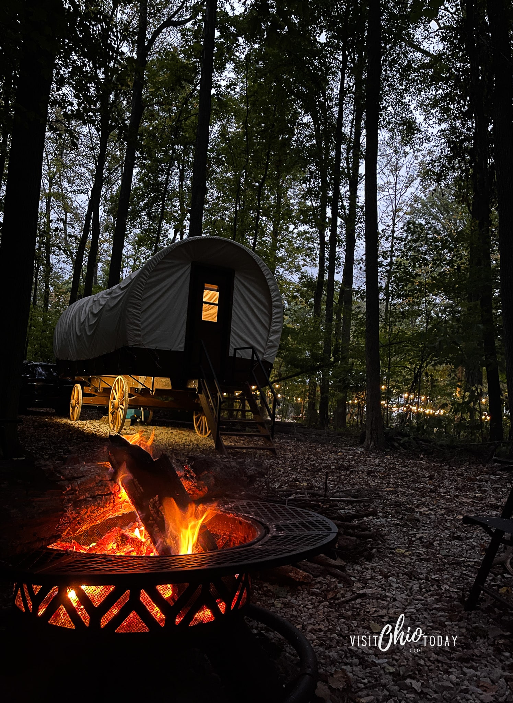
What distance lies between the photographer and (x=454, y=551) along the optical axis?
3.70m

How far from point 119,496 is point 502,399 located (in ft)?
35.1

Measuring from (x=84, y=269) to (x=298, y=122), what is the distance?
911 inches

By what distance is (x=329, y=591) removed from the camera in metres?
2.99

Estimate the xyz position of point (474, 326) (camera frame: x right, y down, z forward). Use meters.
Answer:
(3.88, -0.44, 8.46)

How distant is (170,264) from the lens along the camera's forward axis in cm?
871

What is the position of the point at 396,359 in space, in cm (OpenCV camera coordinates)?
(466, 28, 1586)

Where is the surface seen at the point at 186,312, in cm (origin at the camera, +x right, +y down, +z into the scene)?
(-131, -73, 891)

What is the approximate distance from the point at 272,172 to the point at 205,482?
1609 centimetres

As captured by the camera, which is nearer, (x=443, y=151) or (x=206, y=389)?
(x=206, y=389)

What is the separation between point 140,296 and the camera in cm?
844

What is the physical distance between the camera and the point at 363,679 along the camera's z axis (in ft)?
6.94

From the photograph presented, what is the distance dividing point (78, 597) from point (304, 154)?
16.7m

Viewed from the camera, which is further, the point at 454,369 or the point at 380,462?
the point at 454,369

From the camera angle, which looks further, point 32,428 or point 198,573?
point 32,428

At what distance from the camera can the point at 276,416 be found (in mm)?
33906

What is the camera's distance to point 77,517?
1973 mm

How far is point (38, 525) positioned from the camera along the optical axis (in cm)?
177

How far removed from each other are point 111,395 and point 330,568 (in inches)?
290

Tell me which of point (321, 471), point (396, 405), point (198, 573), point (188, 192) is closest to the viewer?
point (198, 573)

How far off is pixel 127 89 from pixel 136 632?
1118 cm

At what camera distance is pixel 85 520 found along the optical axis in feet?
6.70

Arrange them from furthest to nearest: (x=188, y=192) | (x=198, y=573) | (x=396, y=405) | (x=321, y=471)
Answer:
(x=188, y=192), (x=396, y=405), (x=321, y=471), (x=198, y=573)
